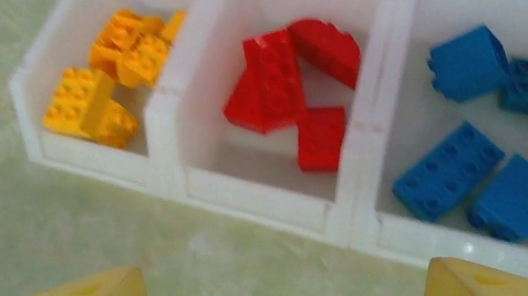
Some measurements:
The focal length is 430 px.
Assuming grippers parked at each side edge of the image and the closer one picks things up, will the right gripper pick up the blue brick at (434, 186)?
1) yes 2) no
1

Taking max over x of the image's centre point and the blue brick at (434, 186), which would be picked, the object or the centre?
1) the centre 2) the object
2

Pushing the blue lego at (468, 64) rightward: does that bring it nearer the image centre?
1) no 2) yes
1

